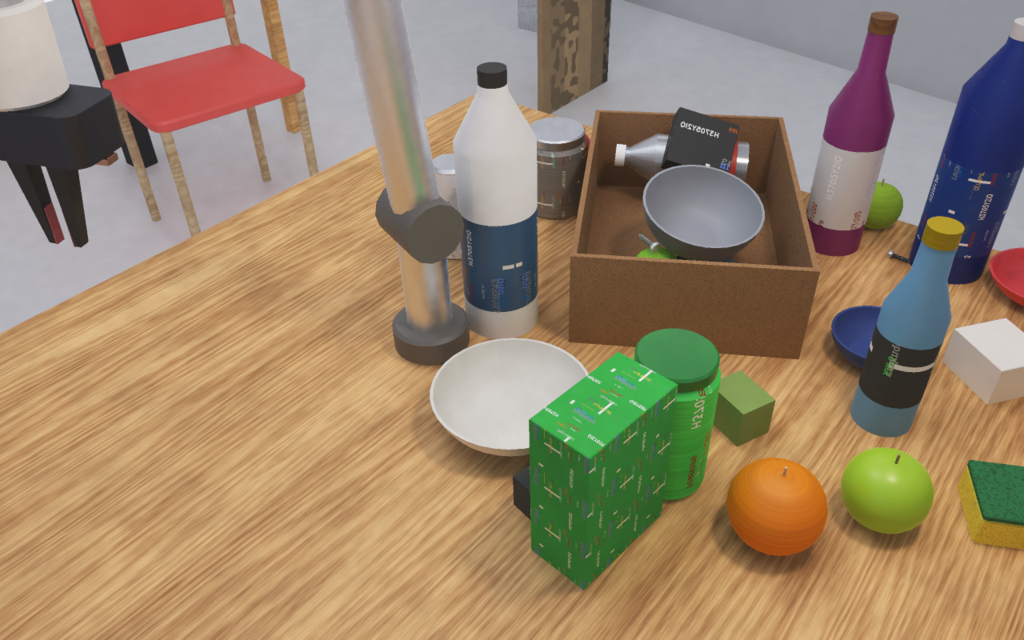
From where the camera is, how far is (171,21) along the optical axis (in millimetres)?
2391

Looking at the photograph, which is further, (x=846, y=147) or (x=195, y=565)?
(x=846, y=147)

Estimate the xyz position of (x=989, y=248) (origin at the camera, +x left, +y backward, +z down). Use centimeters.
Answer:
(-58.3, -102.6, -8.7)

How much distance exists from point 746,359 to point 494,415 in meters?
0.295

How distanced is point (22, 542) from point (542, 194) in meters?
0.738

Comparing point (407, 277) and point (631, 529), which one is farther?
point (407, 277)

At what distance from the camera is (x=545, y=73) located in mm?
3084

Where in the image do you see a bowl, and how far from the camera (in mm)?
(702,212), 1072 mm

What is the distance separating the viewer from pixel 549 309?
3.382ft

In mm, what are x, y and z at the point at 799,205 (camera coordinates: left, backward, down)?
(-335, -978, -134)

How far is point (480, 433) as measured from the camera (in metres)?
0.861

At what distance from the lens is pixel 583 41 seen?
3.173 m

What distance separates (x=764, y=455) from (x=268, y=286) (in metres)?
0.643

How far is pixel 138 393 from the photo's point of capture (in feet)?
3.047

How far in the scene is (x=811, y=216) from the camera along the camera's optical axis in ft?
3.607

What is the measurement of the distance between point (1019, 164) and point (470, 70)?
284.7 cm

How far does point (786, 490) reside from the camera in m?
0.700

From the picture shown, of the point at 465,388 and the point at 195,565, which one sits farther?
the point at 465,388
